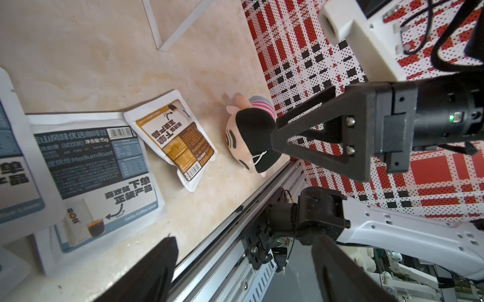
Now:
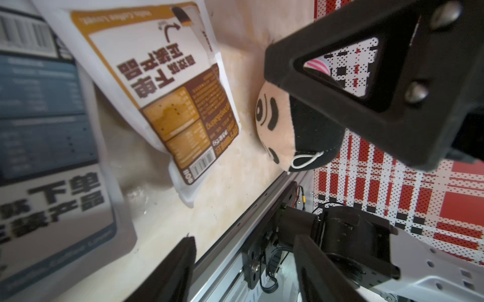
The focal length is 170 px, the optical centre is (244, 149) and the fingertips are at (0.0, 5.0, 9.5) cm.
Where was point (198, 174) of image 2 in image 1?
[193, 175]
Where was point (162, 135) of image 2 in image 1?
[172, 157]
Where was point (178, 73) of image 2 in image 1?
[174, 130]
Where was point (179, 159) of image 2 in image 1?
[181, 167]
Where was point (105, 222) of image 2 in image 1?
[153, 199]
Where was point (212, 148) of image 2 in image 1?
[197, 161]
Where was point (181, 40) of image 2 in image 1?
[173, 117]
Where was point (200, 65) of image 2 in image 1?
[184, 125]
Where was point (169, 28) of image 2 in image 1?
[168, 114]
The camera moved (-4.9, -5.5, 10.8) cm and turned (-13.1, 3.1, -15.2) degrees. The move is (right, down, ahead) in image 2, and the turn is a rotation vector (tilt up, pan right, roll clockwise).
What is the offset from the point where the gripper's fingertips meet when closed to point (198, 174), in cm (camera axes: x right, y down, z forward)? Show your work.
Same point in image 1: (193, 175)
Lens distortion: small
Corrected for the turn = (193, 175) rotated by (13.1, -3.1, 15.2) degrees = (183, 121)
Shift in y = 121 − 174 = -53 px
Pixels from centre = 121 − 149 = -28 px
Depth = (focal length × move down − pixels from centre × move ahead) / shift = (170 × (-5.5) − (-28) × 10.8) / (-53) = (-935 − (-302.4)) / (-53) = -632.6 / (-53) = 11.9 cm
Right of the camera = (x − centre x) × depth / focal length = (198 − 244) × 11.9 / 170 = -3.2 cm
Down from the camera = (y − centre y) × depth / focal length = (174 − 149) × 11.9 / 170 = 1.8 cm
Offset = (right, down, depth) − fingertips = (-3.2, 1.8, 11.9) − (0.0, 5.0, 9.5) = (-3.2, -3.2, 2.4) cm
Would the fingertips close on that exact spot? no
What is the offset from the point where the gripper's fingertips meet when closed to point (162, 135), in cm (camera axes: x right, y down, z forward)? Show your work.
Same point in image 1: (172, 157)
Lens distortion: small
Corrected for the turn = (172, 157) rotated by (13.1, -3.1, 15.2) degrees = (164, 96)
Shift in y = 96 − 135 = -39 px
Pixels from centre = 96 − 149 = -53 px
Depth = (focal length × move down − pixels from centre × move ahead) / shift = (170 × (-5.5) − (-53) × 10.8) / (-39) = (-935 − (-572.4)) / (-39) = -362.6 / (-39) = 9.3 cm
Right of the camera = (x − centre x) × depth / focal length = (162 − 244) × 9.3 / 170 = -4.5 cm
Down from the camera = (y − centre y) × depth / focal length = (135 − 149) × 9.3 / 170 = -0.8 cm
Offset = (right, down, depth) − fingertips = (-4.5, -0.8, 9.3) − (0.0, 5.0, 9.5) = (-4.5, -5.8, -0.2) cm
Would the fingertips close on that exact spot? no
